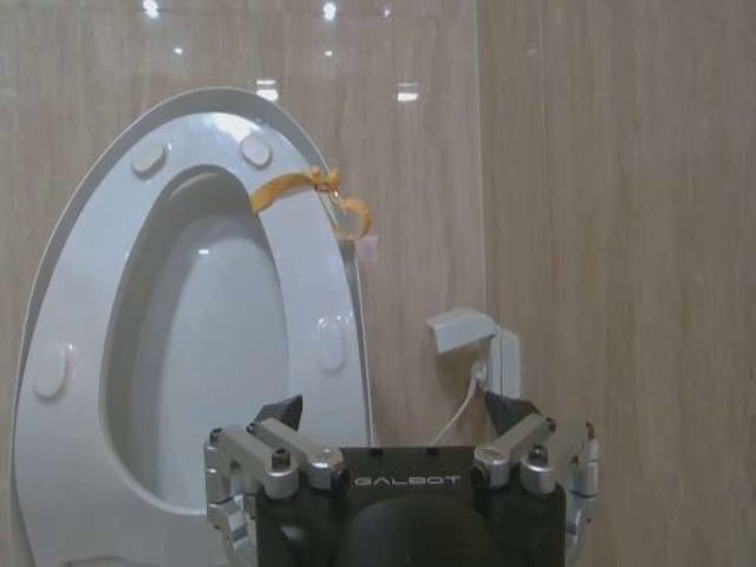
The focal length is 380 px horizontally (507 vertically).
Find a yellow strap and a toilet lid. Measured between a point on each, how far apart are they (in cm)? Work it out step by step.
Yellow strap: at (264, 197), depth ≈ 45.0 cm
Toilet lid: at (184, 312), depth ≈ 48.7 cm
Offset in the image plane ≈ 15.4 cm
Depth offset = 48.7 - 45.0 = 3.7 cm
Total distance = √(offset in the image plane² + depth offset²) = √(15.4² + 3.7²) = 15.8 cm
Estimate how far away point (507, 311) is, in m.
0.687
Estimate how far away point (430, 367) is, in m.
0.758
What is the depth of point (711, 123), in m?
0.298
